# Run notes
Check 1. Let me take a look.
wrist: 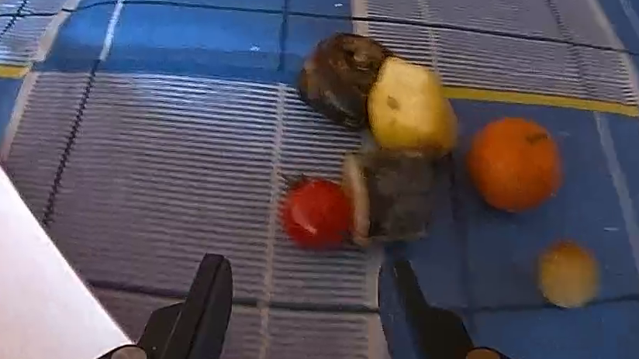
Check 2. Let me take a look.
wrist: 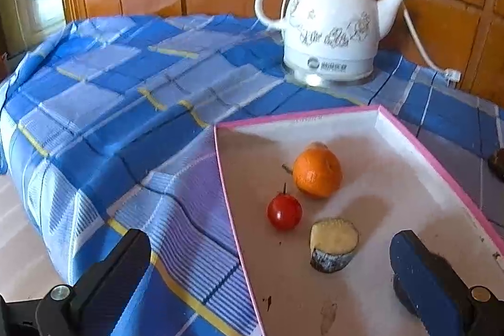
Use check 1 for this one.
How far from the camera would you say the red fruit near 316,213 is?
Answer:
6.5 in.
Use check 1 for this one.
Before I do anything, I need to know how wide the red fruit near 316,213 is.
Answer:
1.0 in.
